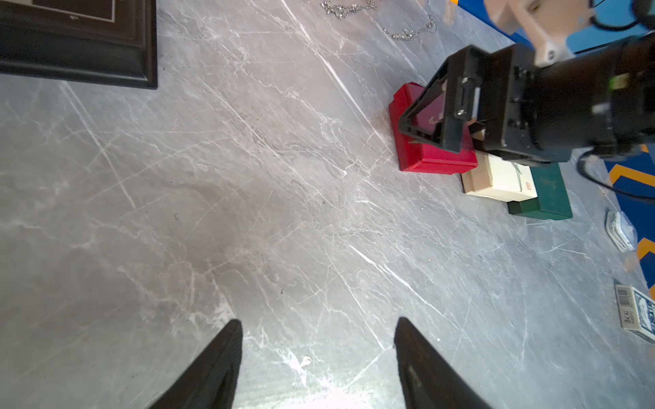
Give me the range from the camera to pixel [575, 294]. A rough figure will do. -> About 34 cm.
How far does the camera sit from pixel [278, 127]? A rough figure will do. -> It's roughly 21 cm from the lens.
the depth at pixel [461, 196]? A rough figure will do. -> It's 29 cm away.
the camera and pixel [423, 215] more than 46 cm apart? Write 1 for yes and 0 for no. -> 0
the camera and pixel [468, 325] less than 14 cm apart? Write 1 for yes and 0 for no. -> 0
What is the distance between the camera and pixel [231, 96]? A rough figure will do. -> The depth is 20 cm.
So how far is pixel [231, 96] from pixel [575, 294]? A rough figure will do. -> It's about 52 cm.
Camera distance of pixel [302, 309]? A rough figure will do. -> 18 cm from the camera.
